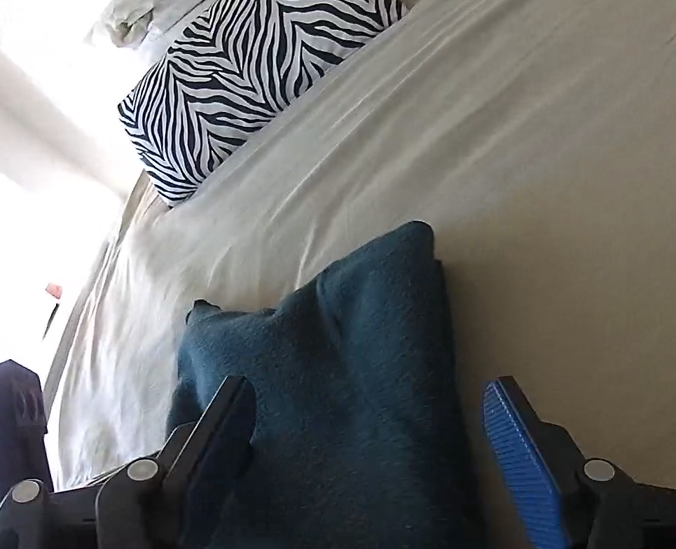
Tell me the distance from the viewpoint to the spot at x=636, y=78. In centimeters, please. 21.0 cm from the camera.
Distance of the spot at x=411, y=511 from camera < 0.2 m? yes
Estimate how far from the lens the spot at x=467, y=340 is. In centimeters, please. 22.0 cm, roughly.
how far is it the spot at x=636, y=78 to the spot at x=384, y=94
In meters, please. Best guess: 0.265 m.
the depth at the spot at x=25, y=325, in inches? 89.1 in from the camera.
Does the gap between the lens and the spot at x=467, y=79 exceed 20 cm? yes
